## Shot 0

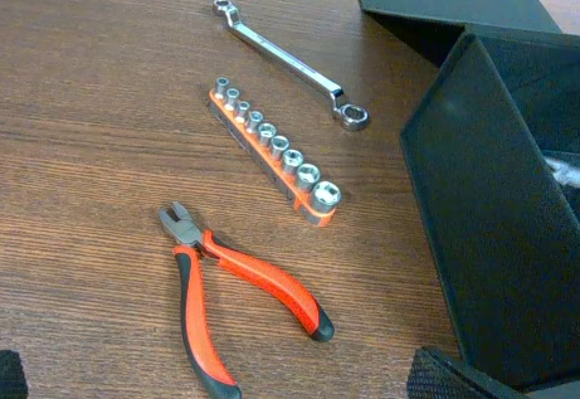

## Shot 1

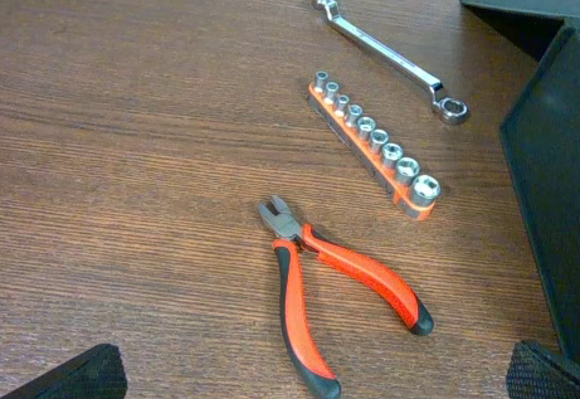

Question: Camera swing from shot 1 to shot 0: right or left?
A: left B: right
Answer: B

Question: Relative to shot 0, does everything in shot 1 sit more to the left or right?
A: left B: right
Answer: B

